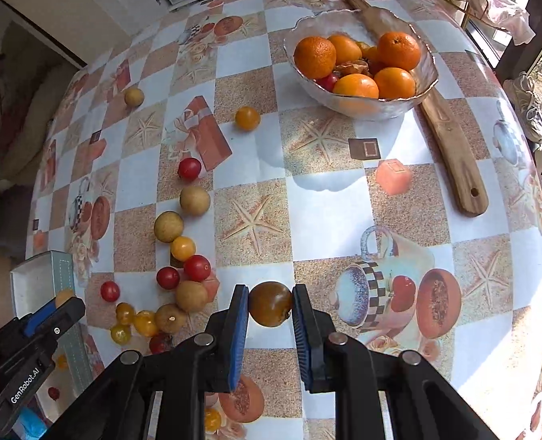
Question: How far from the camera would you say the point at column 268, row 361 is in centimetres? Number only.
Answer: 16.8

Question: What's nearer the camera in this picture, the point at column 120, row 187 or the point at column 383, row 304?
Answer: point at column 383, row 304

Question: need distance the point at column 383, row 304 to the point at column 123, row 241
(in centimetres) Number only.
Answer: 24.6

Question: Where along the depth axis is the point at column 305, row 53, counting from the camera in centimetres? Number only.
Answer: 15.1

